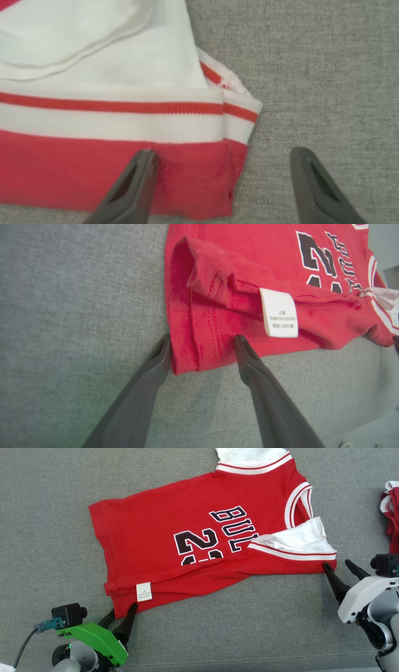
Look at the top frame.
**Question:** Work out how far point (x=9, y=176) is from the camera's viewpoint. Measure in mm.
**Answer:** Roughly 125 mm from the viewpoint.

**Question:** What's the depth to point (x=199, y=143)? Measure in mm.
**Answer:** It's 108 mm away.

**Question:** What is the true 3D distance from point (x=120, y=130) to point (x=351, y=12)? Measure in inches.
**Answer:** Approximately 4.0 in.

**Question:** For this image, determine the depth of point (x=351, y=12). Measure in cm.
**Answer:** Estimated at 13.7 cm.

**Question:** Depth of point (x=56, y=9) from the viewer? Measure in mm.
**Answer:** Maybe 135 mm.

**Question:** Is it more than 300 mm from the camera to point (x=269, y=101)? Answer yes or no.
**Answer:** no

